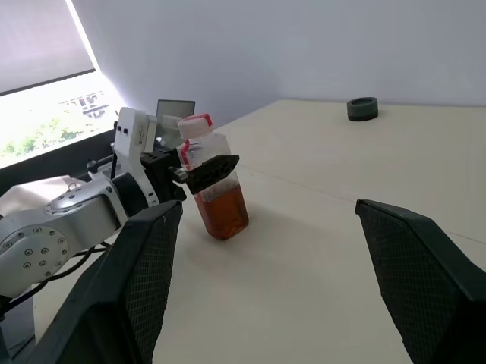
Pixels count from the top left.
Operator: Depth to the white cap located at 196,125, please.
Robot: 0.334 m
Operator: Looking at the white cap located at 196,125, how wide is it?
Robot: 0.023 m
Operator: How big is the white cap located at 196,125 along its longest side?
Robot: 0.037 m
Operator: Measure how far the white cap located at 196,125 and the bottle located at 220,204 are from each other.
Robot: 0.103 m
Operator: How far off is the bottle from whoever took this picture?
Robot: 0.374 m
